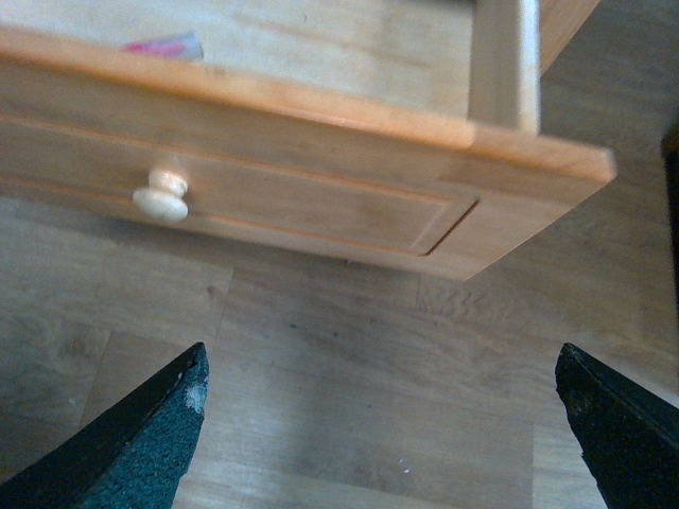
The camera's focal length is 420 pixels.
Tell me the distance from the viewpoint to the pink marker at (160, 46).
About 0.270m.

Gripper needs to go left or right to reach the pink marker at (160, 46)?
Left.

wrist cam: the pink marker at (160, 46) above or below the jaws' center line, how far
0.054m up.

